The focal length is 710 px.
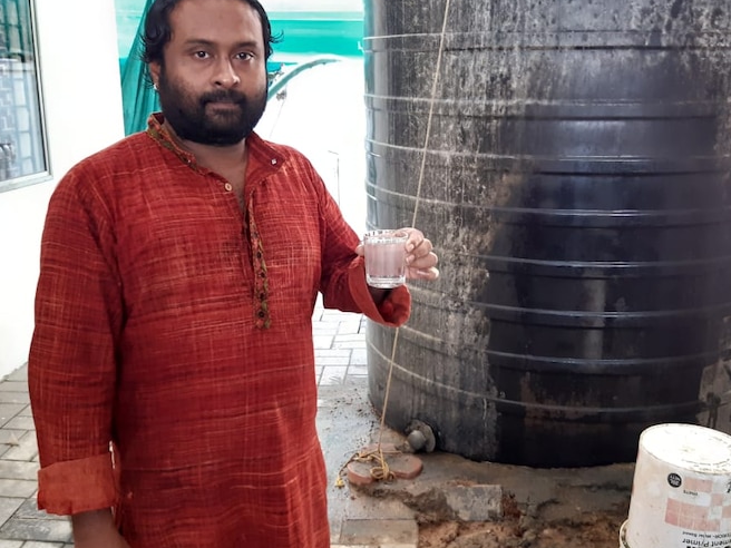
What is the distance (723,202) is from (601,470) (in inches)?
55.2

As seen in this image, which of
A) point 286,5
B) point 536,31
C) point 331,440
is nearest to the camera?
point 536,31

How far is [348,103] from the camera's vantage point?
324 inches

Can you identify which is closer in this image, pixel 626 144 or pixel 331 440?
pixel 626 144

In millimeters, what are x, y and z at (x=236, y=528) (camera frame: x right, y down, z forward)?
(-296, 589, 1678)

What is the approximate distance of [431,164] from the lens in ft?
11.1

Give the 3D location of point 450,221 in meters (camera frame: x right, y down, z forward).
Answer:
(0.41, -0.25, 3.37)

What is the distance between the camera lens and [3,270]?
182 inches

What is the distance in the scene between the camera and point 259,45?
1579mm

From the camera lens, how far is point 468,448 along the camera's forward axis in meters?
3.59

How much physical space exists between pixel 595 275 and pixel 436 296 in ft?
2.57

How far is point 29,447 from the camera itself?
3.84 meters

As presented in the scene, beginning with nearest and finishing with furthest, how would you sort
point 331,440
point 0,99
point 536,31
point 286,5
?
point 536,31, point 331,440, point 0,99, point 286,5

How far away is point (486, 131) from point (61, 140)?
3612mm

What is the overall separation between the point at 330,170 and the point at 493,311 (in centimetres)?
545

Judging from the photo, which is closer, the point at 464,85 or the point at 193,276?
the point at 193,276

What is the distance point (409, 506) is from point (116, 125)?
445cm

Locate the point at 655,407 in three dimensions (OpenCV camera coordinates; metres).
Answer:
(1.40, 0.64, 3.35)

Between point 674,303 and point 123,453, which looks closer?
point 123,453

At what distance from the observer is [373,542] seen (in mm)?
2997

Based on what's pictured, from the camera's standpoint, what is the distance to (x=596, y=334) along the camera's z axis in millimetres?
3233

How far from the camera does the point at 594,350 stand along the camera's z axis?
326 cm

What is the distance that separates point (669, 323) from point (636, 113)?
0.99m
